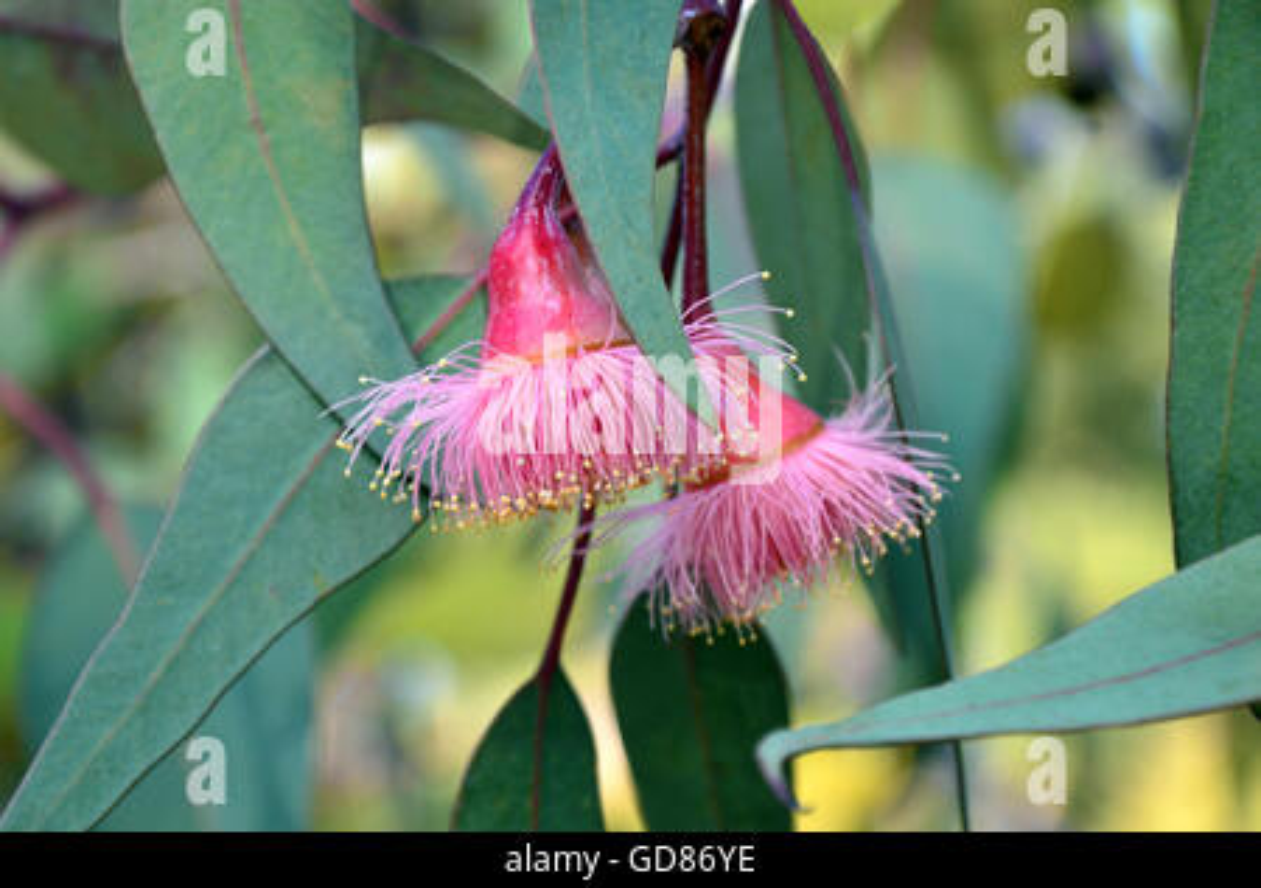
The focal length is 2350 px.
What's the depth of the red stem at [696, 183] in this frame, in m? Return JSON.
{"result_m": 0.235}

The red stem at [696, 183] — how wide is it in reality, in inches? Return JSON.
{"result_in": 0.1}

